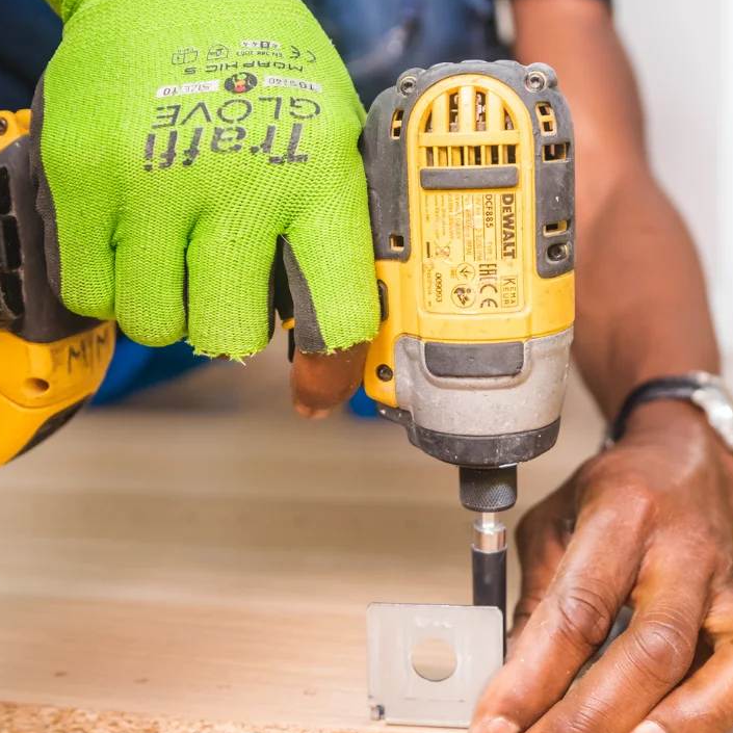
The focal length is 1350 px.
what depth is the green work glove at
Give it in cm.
About 37.1 cm
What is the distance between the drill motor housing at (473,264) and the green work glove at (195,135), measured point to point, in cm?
About 8.4 cm
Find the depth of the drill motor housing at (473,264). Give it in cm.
About 37.7 cm
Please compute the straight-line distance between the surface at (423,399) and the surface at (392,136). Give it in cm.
About 7.7 cm
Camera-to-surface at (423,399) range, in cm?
About 39.6 cm
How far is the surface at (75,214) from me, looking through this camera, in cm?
About 39.4 cm
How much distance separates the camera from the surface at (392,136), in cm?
About 38.0 cm
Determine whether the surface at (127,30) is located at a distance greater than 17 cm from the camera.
Yes
